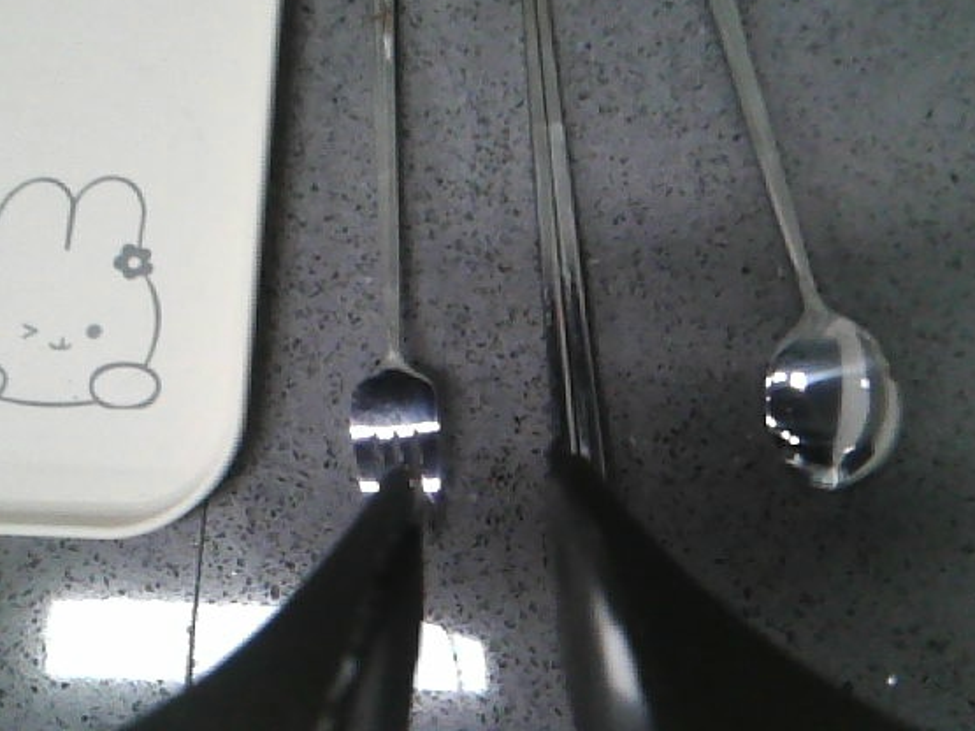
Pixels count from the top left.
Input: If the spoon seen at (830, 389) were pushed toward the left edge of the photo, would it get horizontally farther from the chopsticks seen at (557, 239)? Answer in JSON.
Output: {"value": "no"}
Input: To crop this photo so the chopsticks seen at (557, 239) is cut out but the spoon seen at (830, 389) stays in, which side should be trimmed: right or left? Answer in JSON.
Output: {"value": "left"}
